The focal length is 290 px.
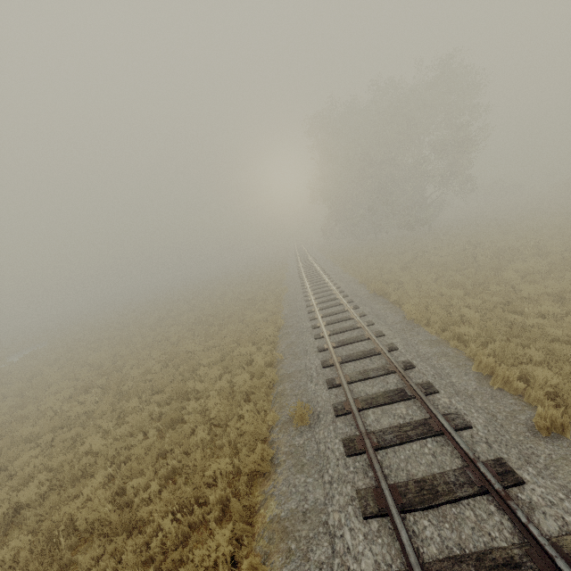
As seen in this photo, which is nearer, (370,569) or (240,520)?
(370,569)

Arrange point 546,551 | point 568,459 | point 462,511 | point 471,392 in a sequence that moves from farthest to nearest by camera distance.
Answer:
point 471,392 → point 568,459 → point 462,511 → point 546,551

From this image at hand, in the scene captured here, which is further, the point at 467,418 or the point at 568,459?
the point at 467,418

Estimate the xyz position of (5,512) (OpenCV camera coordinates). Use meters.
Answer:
(-6.87, 5.58, 7.01)

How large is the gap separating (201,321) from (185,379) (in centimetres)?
921

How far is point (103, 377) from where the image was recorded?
1451cm

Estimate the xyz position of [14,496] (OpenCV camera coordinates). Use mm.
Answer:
(-7224, 5630, 7617)

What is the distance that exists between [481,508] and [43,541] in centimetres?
874

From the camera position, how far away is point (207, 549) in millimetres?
5312

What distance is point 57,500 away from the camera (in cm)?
688

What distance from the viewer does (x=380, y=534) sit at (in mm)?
4168

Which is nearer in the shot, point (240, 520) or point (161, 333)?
point (240, 520)

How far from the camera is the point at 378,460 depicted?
208 inches

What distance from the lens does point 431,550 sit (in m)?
3.83

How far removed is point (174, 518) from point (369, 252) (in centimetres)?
2998

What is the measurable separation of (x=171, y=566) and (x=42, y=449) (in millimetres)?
8247

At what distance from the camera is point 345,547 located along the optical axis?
417 centimetres

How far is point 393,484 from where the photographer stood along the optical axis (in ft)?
15.8

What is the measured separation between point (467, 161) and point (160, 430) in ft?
112

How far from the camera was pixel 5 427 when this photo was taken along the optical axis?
12.4m

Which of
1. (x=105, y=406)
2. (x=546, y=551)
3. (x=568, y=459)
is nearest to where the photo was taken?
(x=546, y=551)
